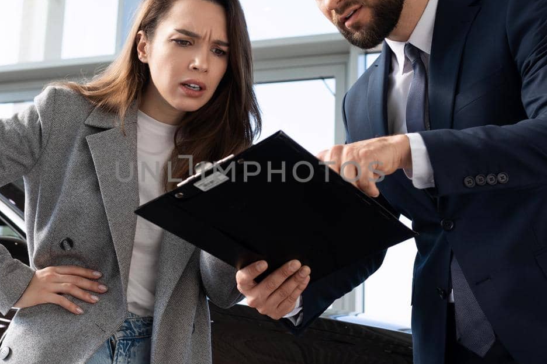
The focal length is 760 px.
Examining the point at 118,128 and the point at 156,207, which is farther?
the point at 118,128

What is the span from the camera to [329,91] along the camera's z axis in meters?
4.47

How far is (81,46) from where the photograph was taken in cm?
511

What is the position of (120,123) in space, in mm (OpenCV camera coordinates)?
(-304, -116, 1497)

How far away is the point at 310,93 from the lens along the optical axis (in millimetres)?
4529

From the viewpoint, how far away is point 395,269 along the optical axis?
412 centimetres

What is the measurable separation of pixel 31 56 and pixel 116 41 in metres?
0.96

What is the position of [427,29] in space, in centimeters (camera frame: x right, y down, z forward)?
(31, -31, 153)

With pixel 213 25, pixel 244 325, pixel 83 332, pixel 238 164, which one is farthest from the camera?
pixel 244 325

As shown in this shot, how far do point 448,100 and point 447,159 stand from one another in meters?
0.27

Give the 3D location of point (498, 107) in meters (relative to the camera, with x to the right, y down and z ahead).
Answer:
(0.39, -0.13, 1.34)

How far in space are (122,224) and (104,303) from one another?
15 centimetres

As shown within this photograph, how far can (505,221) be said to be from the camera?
4.23 feet

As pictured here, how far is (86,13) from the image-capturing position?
5186 millimetres

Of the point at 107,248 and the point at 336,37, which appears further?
the point at 336,37

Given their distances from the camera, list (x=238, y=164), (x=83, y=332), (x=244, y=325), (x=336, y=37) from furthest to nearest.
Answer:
(x=336, y=37), (x=244, y=325), (x=83, y=332), (x=238, y=164)

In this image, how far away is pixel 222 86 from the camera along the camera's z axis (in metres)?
1.66

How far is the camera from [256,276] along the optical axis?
1.36m

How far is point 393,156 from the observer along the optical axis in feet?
3.79

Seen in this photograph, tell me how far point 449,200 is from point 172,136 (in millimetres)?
592

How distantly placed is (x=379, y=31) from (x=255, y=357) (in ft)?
2.65

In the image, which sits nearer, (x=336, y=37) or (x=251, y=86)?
(x=251, y=86)

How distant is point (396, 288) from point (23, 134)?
3.00m
